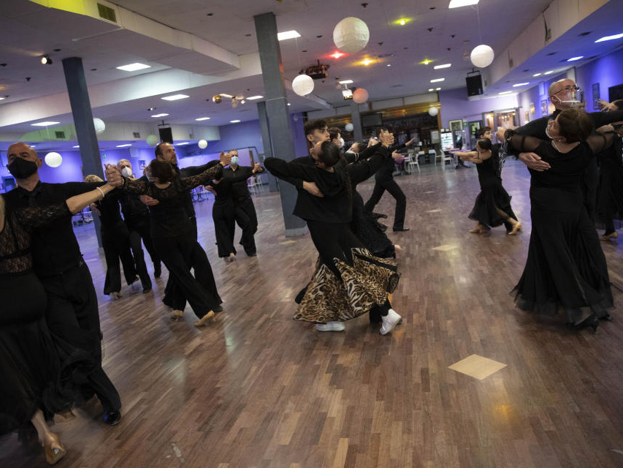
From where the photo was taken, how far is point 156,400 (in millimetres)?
3035

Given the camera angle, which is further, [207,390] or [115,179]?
[207,390]

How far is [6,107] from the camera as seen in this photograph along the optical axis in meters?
13.8

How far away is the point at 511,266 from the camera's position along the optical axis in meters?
4.91

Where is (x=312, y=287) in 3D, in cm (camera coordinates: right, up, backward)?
(1, -42, -373)

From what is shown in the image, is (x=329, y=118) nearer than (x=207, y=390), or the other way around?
(x=207, y=390)

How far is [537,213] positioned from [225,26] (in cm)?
791

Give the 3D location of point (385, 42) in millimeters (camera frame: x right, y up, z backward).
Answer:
(1940, 5019, -12451)

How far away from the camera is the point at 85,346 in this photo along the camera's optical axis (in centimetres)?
272

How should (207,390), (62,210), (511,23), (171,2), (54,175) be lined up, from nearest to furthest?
(62,210), (207,390), (171,2), (511,23), (54,175)

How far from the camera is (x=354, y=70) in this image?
53.3 ft

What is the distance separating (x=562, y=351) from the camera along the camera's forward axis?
287 cm

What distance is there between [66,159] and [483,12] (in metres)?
18.9

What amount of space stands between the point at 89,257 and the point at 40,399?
8.19 metres

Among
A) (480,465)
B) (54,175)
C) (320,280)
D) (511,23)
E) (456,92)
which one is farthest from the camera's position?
(456,92)

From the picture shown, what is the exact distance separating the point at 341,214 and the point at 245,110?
2039 cm

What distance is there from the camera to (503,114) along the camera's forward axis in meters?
27.0

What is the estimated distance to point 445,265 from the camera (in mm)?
5300

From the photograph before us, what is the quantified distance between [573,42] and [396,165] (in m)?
12.9

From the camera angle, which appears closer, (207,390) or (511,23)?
(207,390)

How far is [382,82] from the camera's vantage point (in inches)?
808

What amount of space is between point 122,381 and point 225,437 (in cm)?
129

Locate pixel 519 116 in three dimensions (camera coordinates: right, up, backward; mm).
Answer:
(11658, 6562, -26483)
